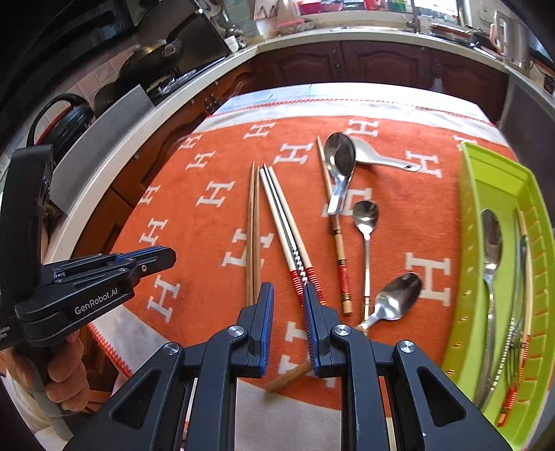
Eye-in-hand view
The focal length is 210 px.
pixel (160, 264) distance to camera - 161 millimeters.
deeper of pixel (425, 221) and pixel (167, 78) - Pixel (167, 78).
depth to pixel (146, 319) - 203 millimeters.
